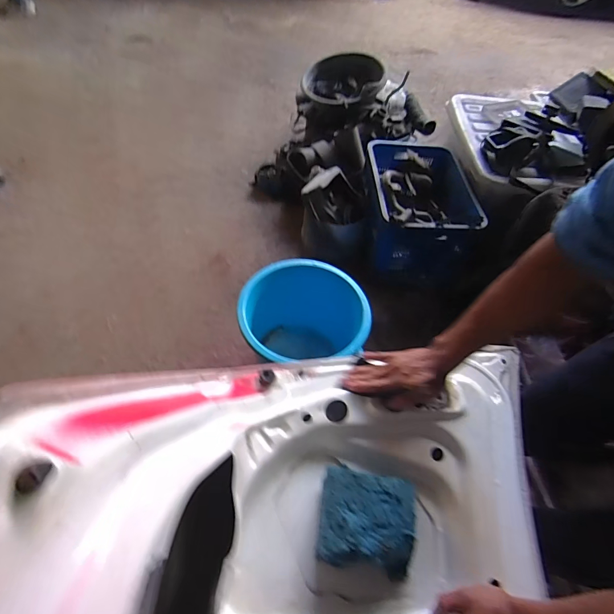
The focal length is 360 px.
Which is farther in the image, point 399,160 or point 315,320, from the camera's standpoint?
point 399,160

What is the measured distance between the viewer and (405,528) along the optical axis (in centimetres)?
44.1

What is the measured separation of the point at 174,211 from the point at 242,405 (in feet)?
4.724

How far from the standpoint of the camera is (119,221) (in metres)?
1.552

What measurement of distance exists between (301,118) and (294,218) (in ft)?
2.253

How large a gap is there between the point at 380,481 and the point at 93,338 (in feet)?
3.756

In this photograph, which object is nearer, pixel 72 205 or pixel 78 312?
pixel 78 312

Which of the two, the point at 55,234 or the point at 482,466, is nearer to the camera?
the point at 482,466

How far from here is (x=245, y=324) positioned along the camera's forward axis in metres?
0.896

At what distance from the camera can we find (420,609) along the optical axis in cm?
43.4

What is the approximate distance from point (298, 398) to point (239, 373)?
0.341 feet

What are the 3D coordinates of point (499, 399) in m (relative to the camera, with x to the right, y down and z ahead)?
(0.308, 0.148, 0.575)

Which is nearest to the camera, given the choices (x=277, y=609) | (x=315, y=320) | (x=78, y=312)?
(x=277, y=609)

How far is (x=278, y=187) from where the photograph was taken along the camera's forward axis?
5.944ft

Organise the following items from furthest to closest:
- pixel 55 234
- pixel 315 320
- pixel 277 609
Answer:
pixel 55 234
pixel 315 320
pixel 277 609

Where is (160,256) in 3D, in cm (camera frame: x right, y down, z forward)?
(-60.0, -20.9, 147.0)

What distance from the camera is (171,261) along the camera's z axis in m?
1.470

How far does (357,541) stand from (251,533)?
13.8 centimetres

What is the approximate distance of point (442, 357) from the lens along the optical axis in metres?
0.512

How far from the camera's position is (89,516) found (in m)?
0.194

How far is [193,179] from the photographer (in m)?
1.851

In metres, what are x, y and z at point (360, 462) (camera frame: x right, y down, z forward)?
(0.078, 0.225, 0.521)

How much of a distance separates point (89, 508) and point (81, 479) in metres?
0.016
